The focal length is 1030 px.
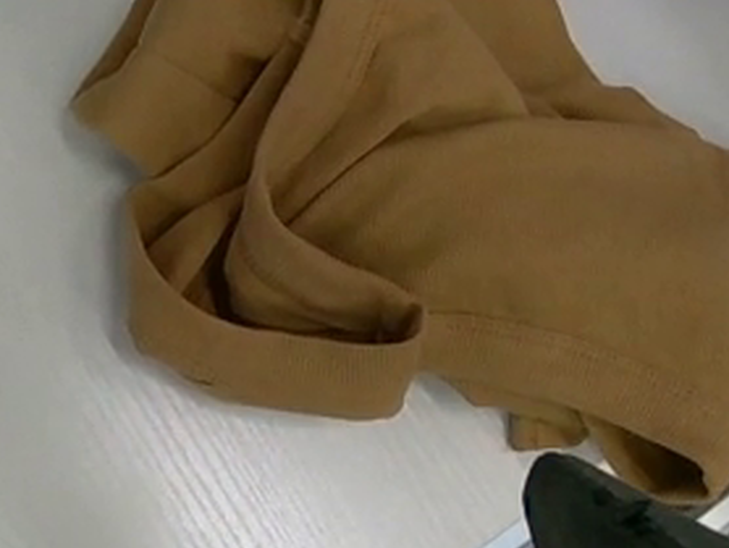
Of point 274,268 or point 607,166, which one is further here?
point 607,166

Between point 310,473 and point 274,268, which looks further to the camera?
point 310,473

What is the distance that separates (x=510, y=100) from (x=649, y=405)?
0.114m

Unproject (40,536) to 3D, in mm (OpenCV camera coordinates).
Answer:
(-110, 89, 332)

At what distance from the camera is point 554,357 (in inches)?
14.02

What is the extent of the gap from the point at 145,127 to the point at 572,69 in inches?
7.13

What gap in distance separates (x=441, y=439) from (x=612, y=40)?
0.181 m

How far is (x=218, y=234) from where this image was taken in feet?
1.114

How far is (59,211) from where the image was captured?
35.6cm

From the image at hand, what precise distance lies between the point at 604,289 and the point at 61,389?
189mm

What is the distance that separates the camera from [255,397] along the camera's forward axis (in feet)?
1.083

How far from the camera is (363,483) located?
372 millimetres

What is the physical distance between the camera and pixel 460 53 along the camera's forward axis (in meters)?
0.350

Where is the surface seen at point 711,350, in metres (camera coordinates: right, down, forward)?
(0.119, 0.027, 0.366)

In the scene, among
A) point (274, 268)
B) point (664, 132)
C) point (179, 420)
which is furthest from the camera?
point (664, 132)

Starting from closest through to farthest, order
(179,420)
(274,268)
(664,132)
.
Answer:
(274,268) < (179,420) < (664,132)

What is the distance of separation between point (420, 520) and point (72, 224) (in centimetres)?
16.6

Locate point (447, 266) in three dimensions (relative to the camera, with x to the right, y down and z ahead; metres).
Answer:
(0.026, -0.002, 0.345)

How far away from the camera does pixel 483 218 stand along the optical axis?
1.133 ft

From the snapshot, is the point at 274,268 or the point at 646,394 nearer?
the point at 274,268

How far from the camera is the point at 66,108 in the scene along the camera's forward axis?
364 millimetres

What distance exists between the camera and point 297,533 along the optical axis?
36.0 cm

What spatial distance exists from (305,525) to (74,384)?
96 mm
